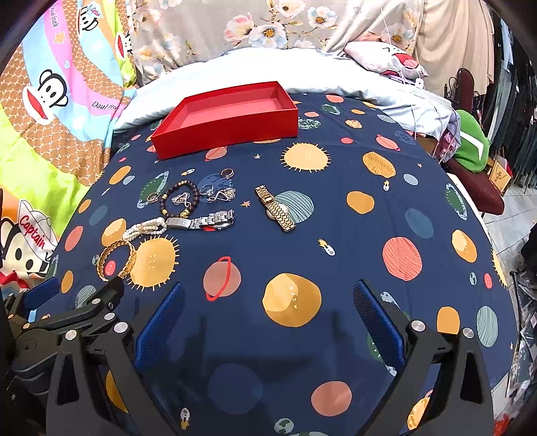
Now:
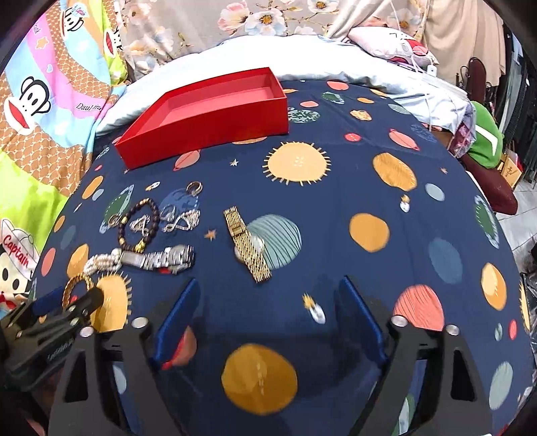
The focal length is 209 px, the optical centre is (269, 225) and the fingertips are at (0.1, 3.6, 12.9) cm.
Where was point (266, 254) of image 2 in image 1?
[290, 214]
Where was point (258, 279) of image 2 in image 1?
[286, 229]
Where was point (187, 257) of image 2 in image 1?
[231, 216]
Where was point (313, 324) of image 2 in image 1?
[327, 256]
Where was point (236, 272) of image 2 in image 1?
[268, 226]
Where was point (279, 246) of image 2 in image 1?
[298, 210]
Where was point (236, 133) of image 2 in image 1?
[256, 135]
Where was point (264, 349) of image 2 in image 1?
[295, 276]
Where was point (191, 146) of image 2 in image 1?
[217, 143]
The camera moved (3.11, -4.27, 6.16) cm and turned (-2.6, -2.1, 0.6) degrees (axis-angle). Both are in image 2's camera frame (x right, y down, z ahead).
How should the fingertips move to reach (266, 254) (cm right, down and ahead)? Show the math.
In image 1: (290, 214)
Lens distortion: small
Corrected for the turn = (290, 214) rotated by (2.6, 2.1, -0.6) degrees = (298, 204)
Parallax in y = 204 - 254 = -50 px
Pixels from centre = 204 - 225 = -21 px
Depth = (focal length * move down - pixels from centre * move ahead) / parallax = (209 * (-4.27) - (-21) * 6.16) / (-50) = (-892.43 - (-129.36)) / (-50) = -763.07 / (-50) = 15.3 cm
Right of the camera = (x - centre x) * depth / focal length = (266 - 269) * 15.3 / 209 = -0.2 cm
Down from the camera = (y - centre y) * depth / focal length = (254 - 225) * 15.3 / 209 = 2.1 cm
From the fingertips = (right, down, depth) - fingertips = (-0.2, 2.1, 15.3) - (0.1, 3.6, 12.9) = (-0.3, -1.5, 2.4) cm
Between the fingers? no
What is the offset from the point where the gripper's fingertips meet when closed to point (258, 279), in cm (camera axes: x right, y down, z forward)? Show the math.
In image 1: (286, 229)
Lens distortion: small
Corrected for the turn = (286, 229) rotated by (2.6, 2.1, -0.6) degrees = (294, 219)
Parallax in y = 219 - 279 = -60 px
Pixels from centre = 219 - 225 = -6 px
Depth = (focal length * move down - pixels from centre * move ahead) / parallax = (209 * (-4.27) - (-6) * 6.16) / (-60) = (-892.43 - (-36.96)) / (-60) = -855.47 / (-60) = 14.3 cm
Right of the camera = (x - centre x) * depth / focal length = (258 - 269) * 14.3 / 209 = -0.8 cm
Down from the camera = (y - centre y) * depth / focal length = (279 - 225) * 14.3 / 209 = 3.7 cm
From the fingertips = (right, down, depth) - fingertips = (-0.8, 3.7, 14.3) - (0.1, 3.6, 12.9) = (-0.9, 0.1, 1.4) cm
Between the fingers? maybe
